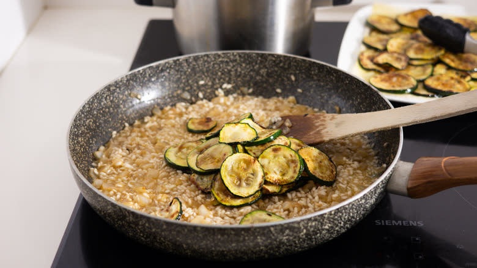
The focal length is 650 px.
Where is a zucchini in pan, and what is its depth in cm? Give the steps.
Location: (281, 164)
Edges: (260, 153), (300, 175)
Apparent span = sqrt((300 - 260)^2 + (175 - 153)^2) = 46 px
Physical span ≈ 3.7 cm
Distance from the camera = focal length * physical span / apparent span = 650 * 3.7 / 46 = 52.3 cm
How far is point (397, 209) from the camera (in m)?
0.542
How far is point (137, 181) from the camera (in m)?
0.560
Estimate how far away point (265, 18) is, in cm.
66.6
